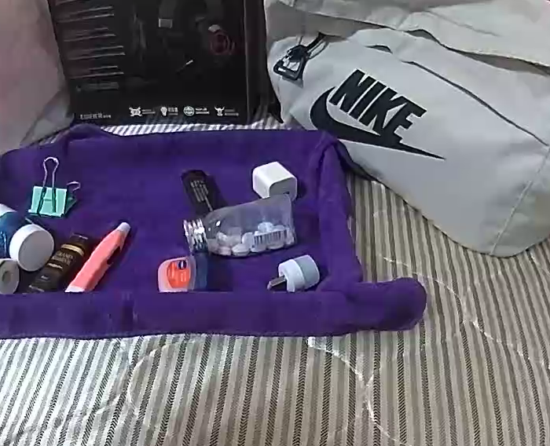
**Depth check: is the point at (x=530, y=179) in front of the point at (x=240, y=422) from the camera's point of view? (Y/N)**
N

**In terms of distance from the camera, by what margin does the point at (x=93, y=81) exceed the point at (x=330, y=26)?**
3.0 inches

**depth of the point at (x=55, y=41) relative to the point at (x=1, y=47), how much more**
2.7 inches

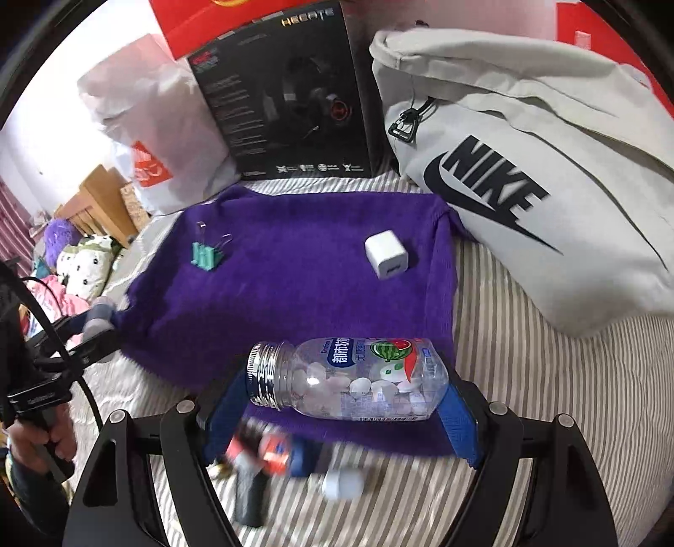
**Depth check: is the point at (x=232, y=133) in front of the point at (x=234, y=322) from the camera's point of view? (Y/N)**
N

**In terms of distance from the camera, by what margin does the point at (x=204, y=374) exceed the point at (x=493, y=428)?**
5.3 inches

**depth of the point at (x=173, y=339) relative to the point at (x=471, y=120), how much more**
2.6 inches

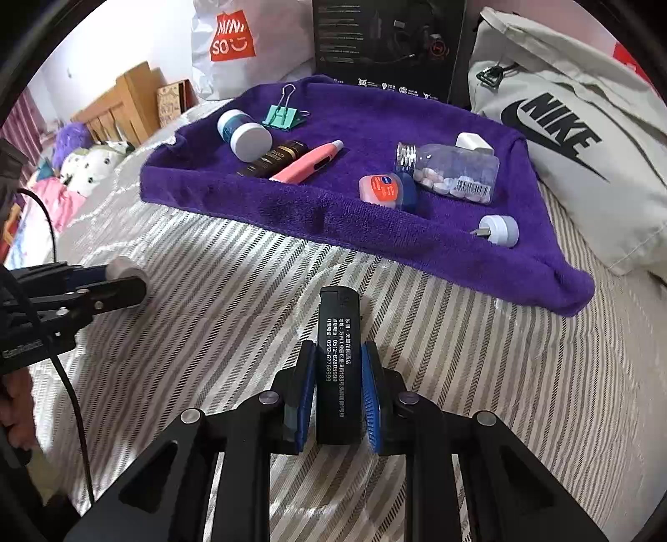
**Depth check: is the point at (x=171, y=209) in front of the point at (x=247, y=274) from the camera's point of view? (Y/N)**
N

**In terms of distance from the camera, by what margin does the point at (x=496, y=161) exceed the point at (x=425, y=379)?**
1.2 inches

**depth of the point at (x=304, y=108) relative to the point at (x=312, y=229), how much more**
4.2 inches

